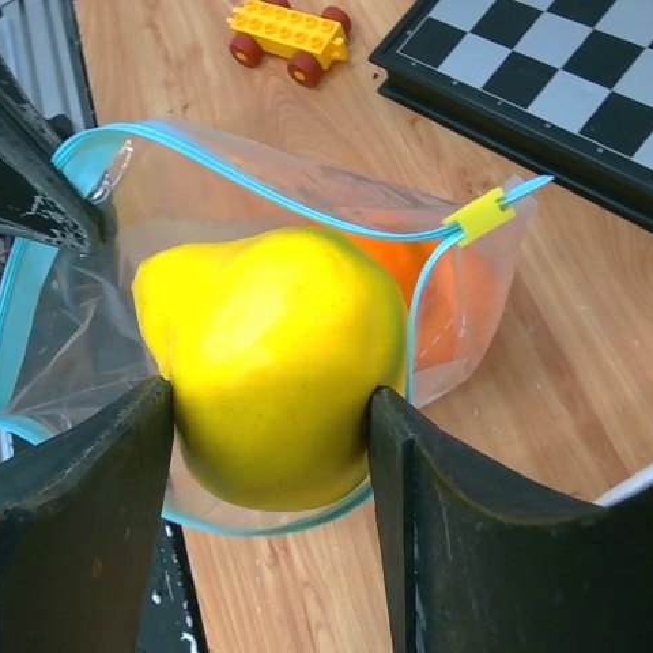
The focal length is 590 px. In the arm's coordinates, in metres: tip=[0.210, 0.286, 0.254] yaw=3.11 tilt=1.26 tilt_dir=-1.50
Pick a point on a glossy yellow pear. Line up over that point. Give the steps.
Glossy yellow pear: pixel (272, 361)
Spot straight below the gripper: (268, 393)
Gap right in the image ≈ 0.008 m
Gap up in the image ≈ 0.002 m
Image right, in the arm's axes = (cos(yaw), sin(yaw)) = (cos(3.11), sin(3.11)) = (-1.000, 0.032)
Image up, in the arm's axes = (-sin(yaw), cos(yaw)) = (-0.032, -1.000)
Move = gap right * image right + gap up * image up = 0.008 * (-1.000, 0.032) + 0.002 * (-0.032, -1.000) = (-0.008, -0.002) m
Goal = tip + move = (0.210, 0.286) + (-0.008, -0.002) = (0.202, 0.284) m
Length of the move = sqrt((-0.008)^2 + (-0.002)^2) = 0.008 m
Already lined up (within 0.02 m)? 0.008 < 0.02, so yes
